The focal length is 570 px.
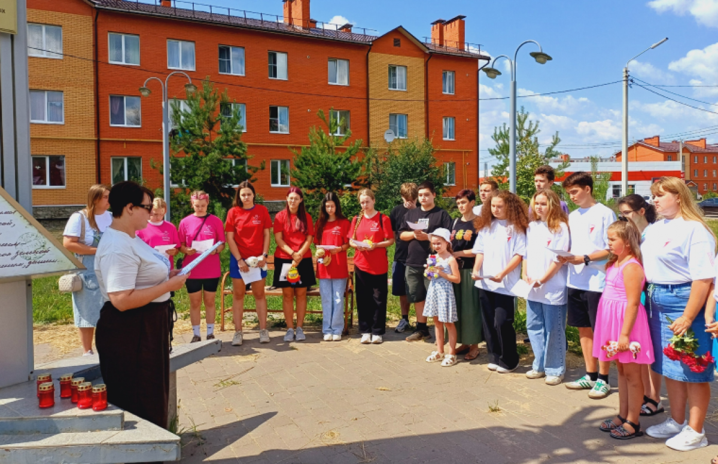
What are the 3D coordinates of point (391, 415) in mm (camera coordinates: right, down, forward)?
(286, 1614, 5035)

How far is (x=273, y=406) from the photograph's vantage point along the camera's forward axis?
17.4 feet

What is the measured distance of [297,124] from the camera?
3294 centimetres

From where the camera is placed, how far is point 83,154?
27750mm

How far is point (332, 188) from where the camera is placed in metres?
27.4

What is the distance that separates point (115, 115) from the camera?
28547mm

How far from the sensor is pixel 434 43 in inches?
1524

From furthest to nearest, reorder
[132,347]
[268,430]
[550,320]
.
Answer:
[550,320], [268,430], [132,347]

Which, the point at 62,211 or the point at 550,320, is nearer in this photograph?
the point at 550,320

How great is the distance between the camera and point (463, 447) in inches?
171

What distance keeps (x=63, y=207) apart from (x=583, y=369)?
26678 mm

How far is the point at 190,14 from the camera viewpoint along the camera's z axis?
30.7 m

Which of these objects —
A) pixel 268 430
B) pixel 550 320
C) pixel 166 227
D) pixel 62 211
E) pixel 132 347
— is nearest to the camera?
pixel 132 347

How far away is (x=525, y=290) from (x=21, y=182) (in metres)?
4.66

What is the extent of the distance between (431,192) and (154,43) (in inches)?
1021

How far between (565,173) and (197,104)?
96.1ft

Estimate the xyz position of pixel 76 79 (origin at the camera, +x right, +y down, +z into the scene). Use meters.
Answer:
(-13.43, -7.25, 27.31)

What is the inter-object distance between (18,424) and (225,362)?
3.97 meters

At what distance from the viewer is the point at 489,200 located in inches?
258

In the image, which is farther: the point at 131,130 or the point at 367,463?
the point at 131,130

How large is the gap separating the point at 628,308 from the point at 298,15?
1320 inches

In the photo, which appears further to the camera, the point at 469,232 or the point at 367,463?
the point at 469,232

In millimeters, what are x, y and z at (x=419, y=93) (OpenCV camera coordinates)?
(3821, -8801, 36469)
